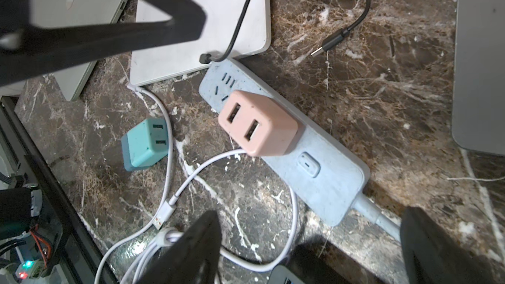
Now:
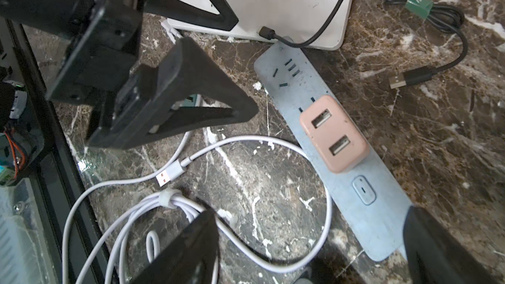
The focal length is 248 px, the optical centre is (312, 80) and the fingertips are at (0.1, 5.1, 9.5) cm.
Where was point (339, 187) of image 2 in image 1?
[288, 170]
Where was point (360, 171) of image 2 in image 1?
[302, 148]
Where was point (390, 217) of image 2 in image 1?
[336, 180]
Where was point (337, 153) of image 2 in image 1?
[252, 137]
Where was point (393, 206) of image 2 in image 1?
[336, 169]
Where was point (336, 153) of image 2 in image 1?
[251, 138]
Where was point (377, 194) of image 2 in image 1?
[320, 164]
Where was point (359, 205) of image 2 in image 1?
[308, 180]
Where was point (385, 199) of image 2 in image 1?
[328, 165]
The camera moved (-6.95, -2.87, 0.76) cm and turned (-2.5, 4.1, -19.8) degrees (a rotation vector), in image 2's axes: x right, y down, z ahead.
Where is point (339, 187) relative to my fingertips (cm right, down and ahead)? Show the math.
In image 1: (288, 170)
Lens distortion: small
Without the rotation = (288, 170) rotated by (2.5, -4.1, 19.8) degrees = (243, 143)
Parallax in x = 243 − 339 = -96 px
Pixels from centre = 243 − 312 = -69 px
Depth = (focal length × move right − pixels from centre × move ahead) ÷ parallax = (248 × (-6.95) − (-69) × 0.76) ÷ (-96) = (-1723.6 − (-52.44)) ÷ (-96) = -1671.16 ÷ (-96) = 17.4 cm
Right of the camera ≈ 1.9 cm
Down from the camera ≈ 7.0 cm
From the fingertips = (right, down, depth) − fingertips = (1.9, 7.0, 17.4) − (0.1, 5.1, 9.5) = (1.8, 1.9, 7.9) cm
Between the fingers? no
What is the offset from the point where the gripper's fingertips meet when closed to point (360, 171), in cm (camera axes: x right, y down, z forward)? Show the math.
In image 1: (302, 148)
Lens distortion: small
Without the rotation = (302, 148) rotated by (2.5, -4.1, 19.8) degrees = (264, 127)
Parallax in x = 264 − 360 = -96 px
Pixels from centre = 264 − 312 = -48 px
Depth = (focal length × move right − pixels from centre × move ahead) ÷ parallax = (248 × (-6.95) − (-48) × 0.76) ÷ (-96) = (-1723.6 − (-36.48)) ÷ (-96) = -1687.12 ÷ (-96) = 17.6 cm
Right of the camera ≈ 3.4 cm
Down from the camera ≈ 6.0 cm
From the fingertips = (right, down, depth) − fingertips = (3.4, 6.0, 17.6) − (0.1, 5.1, 9.5) = (3.3, 0.9, 8.1) cm
Between the fingers? no
